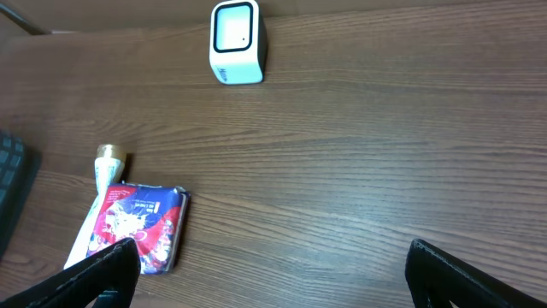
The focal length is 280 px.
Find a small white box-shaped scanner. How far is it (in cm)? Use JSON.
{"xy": [238, 48], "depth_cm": 46.6}
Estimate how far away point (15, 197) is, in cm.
55.8
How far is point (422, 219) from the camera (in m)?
0.357
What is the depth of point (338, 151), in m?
0.421
